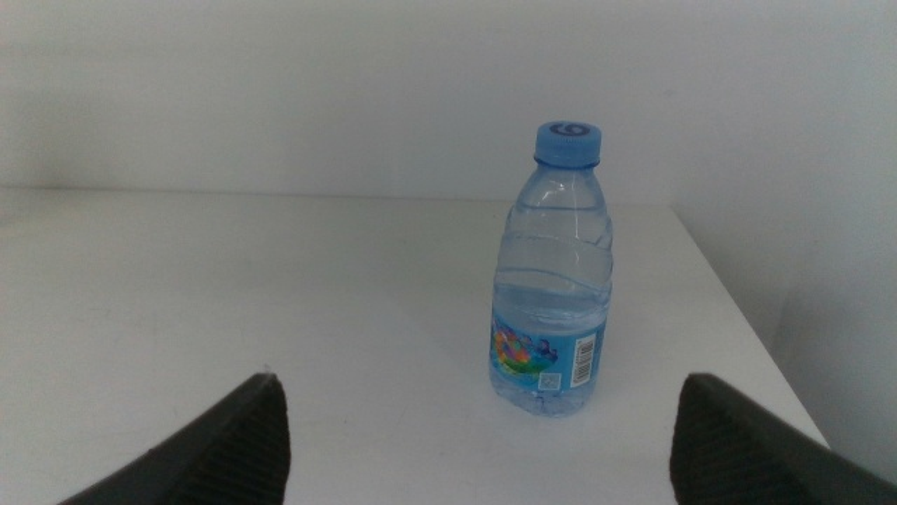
The bottle is at a depth of 33 centimetres.
The real-world width of the bottle is close to 6 centimetres.
